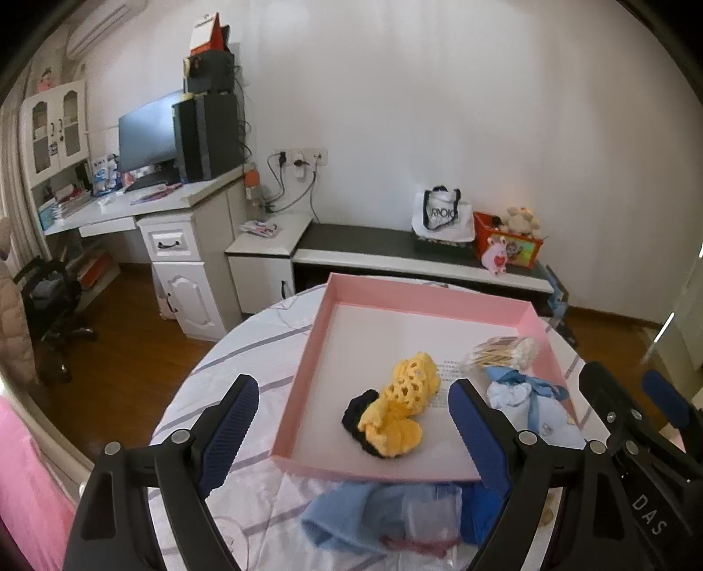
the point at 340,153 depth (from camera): 1.226 meters
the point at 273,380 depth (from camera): 0.329 meters
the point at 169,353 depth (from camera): 1.312 meters
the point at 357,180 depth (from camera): 1.312 meters
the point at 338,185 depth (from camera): 1.341 meters
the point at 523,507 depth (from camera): 0.050 meters
